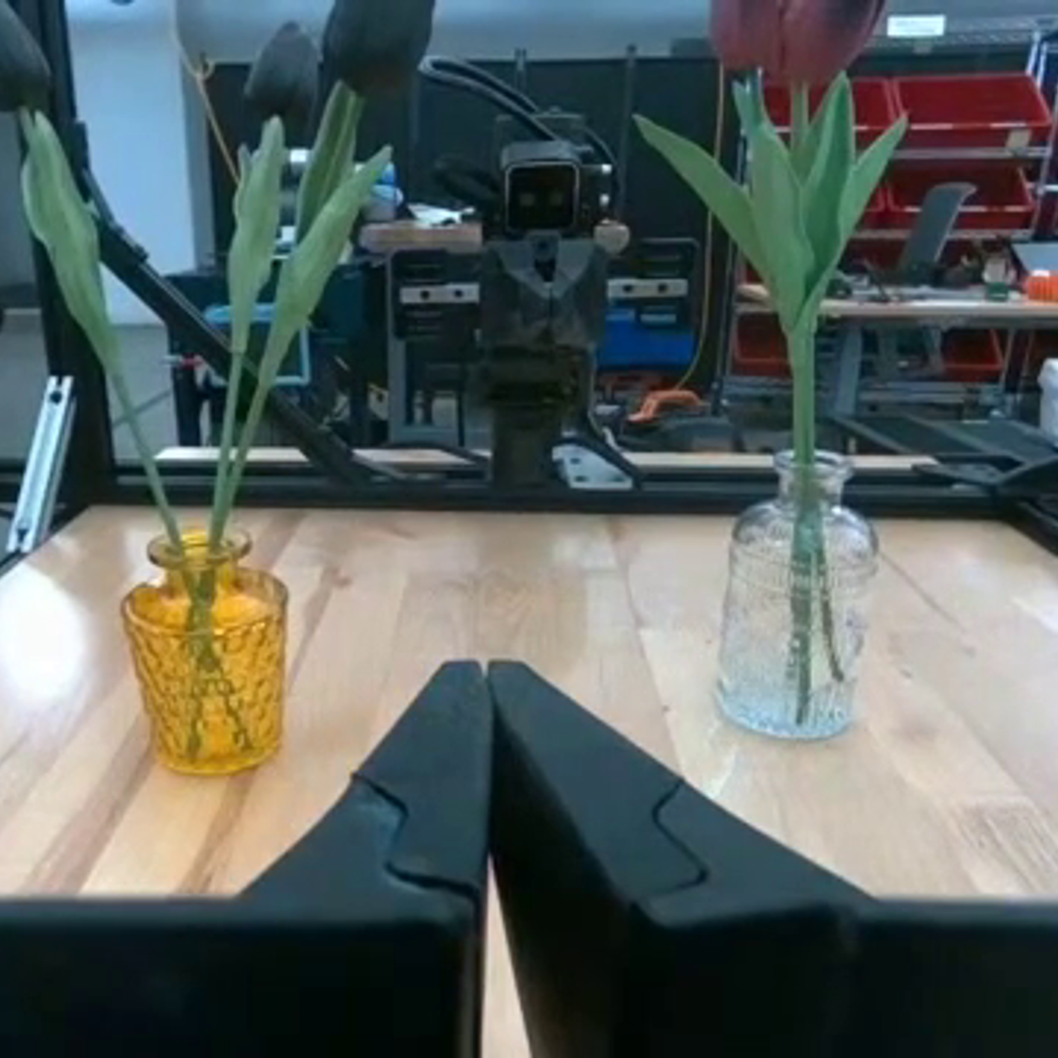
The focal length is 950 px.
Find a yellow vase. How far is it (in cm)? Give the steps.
Position in the image: (207, 618)
Edge pixels: (199, 774), (206, 536)
Apparent span = sqrt((206 - 199)**2 + (774 - 536)**2) = 238 px
Actual span ~ 10.4 cm
Distance = focal length * actual span / apparent span = 950 * 10.4 / 238 = 41.5 cm
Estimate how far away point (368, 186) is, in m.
0.327
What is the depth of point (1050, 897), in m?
0.335
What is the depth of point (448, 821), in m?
0.067
